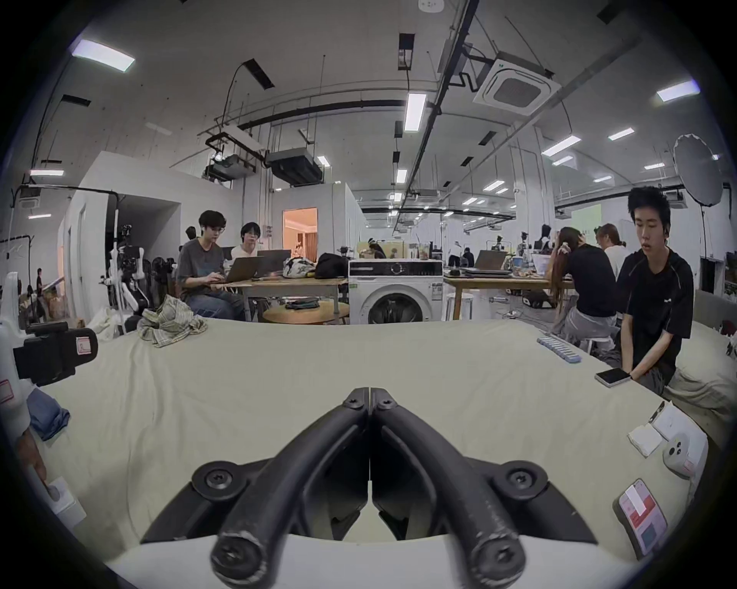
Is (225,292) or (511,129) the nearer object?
(225,292)

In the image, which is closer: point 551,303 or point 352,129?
point 551,303

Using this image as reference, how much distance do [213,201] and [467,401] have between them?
6.146 metres

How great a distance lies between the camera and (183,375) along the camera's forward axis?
1.406 feet

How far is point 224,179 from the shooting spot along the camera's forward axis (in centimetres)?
466.6

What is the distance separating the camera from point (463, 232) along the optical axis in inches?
284.19

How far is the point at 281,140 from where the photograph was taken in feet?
16.639

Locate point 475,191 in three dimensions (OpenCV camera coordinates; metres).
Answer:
(4.074, -3.939, 7.050)

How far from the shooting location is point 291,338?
790 millimetres

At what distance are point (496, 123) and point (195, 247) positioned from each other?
7.557 metres

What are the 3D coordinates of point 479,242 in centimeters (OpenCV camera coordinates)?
(397.9, -188.8, 703.0)

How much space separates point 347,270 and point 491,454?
124.3cm

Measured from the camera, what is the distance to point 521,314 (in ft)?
9.319

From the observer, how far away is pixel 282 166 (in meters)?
4.447

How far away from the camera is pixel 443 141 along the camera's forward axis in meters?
5.977

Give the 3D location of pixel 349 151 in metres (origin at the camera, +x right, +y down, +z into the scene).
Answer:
(-0.665, -5.143, 6.742)

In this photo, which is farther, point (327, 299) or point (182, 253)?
point (327, 299)

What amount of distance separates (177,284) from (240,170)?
476.5cm

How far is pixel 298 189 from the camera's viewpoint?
5648 millimetres

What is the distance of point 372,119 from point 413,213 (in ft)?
11.831

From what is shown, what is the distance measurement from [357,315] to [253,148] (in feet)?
15.105

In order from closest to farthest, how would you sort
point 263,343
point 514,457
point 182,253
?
point 514,457, point 263,343, point 182,253

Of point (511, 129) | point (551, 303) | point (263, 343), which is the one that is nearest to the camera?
point (263, 343)
